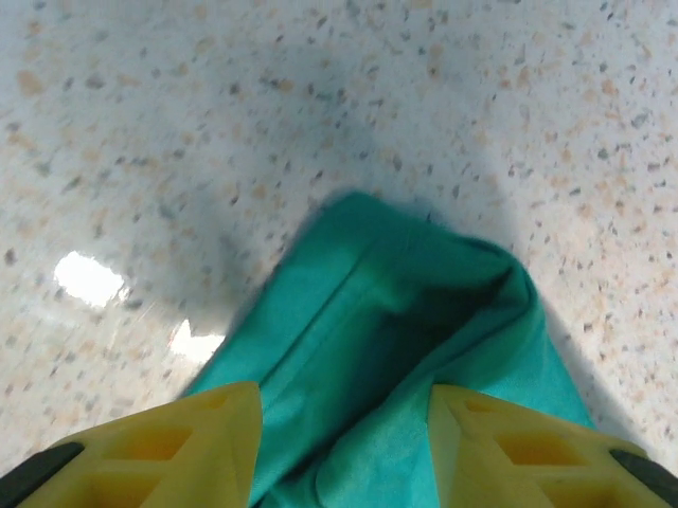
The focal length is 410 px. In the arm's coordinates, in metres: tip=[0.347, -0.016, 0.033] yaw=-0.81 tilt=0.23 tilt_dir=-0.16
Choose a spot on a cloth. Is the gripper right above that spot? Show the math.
Cloth: pixel (385, 306)
Going straight down, the gripper lands at: (334, 364)
Gap right in the image ≈ 0.013 m
Gap up in the image ≈ 0.015 m
Image right, in the arm's axes = (cos(yaw), sin(yaw)) = (cos(-0.81), sin(-0.81)) = (0.689, -0.724)
Image up, in the arm's axes = (-sin(yaw), cos(yaw)) = (0.724, 0.689)
Move = gap right × image right + gap up × image up = 0.013 × (0.689, -0.724) + 0.015 × (0.724, 0.689) = (0.020, 0.001) m
Target = tip + move = (0.347, -0.016) + (0.020, 0.001) = (0.367, -0.015) m
Distance to move = √(0.020² + 0.001²) = 0.02002 m
Lined up (within 0.02 m)? 0.02002 ≥ 0.02, so no
